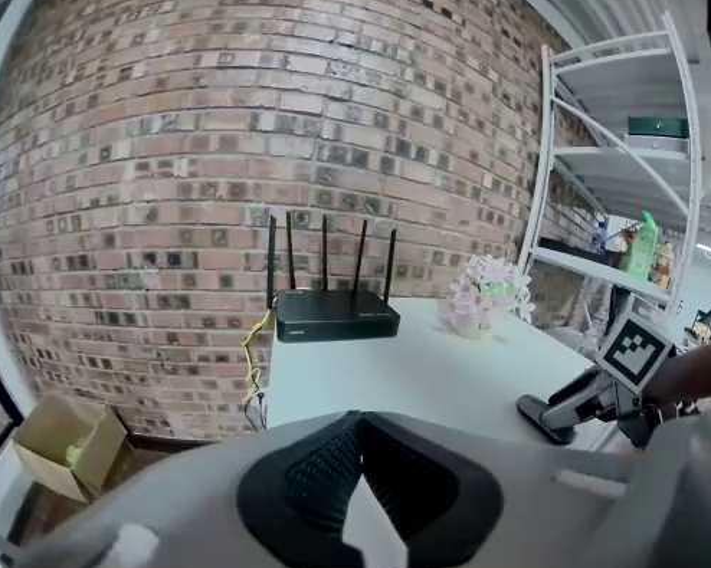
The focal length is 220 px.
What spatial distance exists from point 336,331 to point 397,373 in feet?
0.45

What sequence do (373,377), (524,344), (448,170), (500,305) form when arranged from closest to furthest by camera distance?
(373,377), (500,305), (524,344), (448,170)

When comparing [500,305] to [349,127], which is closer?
[500,305]

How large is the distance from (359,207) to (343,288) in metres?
0.24

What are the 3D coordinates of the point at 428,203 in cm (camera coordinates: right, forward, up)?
(22.5, 64.9, 25.5)

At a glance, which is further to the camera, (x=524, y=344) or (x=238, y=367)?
(x=238, y=367)

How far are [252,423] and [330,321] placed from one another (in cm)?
66.8

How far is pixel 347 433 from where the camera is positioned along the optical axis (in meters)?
0.08

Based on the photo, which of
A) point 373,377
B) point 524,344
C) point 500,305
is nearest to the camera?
point 373,377

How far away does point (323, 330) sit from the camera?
0.39 meters

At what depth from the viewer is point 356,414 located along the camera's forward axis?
0.10m

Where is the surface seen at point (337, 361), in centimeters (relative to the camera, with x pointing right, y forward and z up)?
(-3.0, 34.4, -12.8)

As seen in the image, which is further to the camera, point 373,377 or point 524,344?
point 524,344

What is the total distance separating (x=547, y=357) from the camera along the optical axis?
0.42m

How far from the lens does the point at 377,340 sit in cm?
43.0

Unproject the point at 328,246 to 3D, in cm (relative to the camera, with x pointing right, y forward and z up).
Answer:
(-7.5, 60.9, 10.6)

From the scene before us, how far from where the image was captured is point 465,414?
254 millimetres

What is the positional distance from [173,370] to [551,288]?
5.885 ft

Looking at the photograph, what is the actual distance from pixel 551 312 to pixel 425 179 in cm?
118.1

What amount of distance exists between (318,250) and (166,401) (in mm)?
803

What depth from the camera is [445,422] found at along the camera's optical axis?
0.792 feet

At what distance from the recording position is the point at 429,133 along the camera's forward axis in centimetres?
58.1

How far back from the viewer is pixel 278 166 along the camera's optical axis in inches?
20.18
